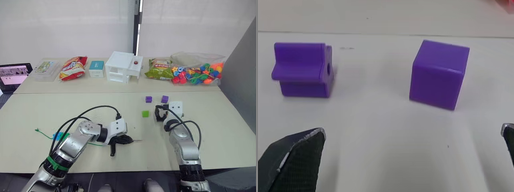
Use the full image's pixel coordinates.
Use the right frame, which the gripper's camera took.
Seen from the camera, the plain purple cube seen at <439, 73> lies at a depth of 6 inches.
